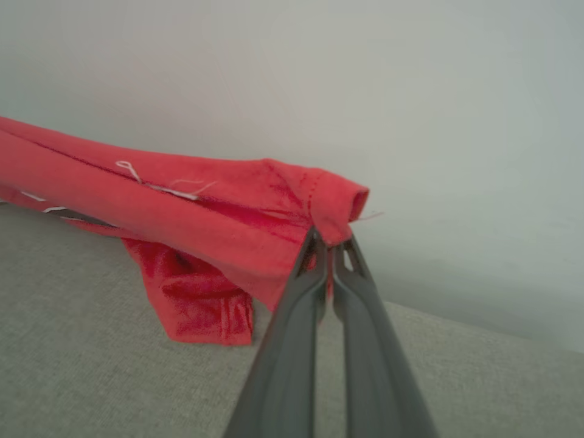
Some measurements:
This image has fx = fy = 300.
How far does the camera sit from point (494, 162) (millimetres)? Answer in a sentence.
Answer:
From the viewpoint of this photo, point (494, 162) is 240 millimetres away.
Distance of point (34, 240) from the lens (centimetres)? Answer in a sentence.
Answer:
The camera sees point (34, 240) at a depth of 24.5 centimetres.
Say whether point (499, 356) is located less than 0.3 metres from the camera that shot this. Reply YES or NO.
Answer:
YES
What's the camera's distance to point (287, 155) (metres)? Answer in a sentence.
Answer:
Point (287, 155) appears at a camera distance of 0.300 metres.
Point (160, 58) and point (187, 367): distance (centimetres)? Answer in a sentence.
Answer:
Measured point to point, point (160, 58) and point (187, 367) are 25.2 centimetres apart.
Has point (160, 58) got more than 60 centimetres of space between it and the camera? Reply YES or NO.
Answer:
NO
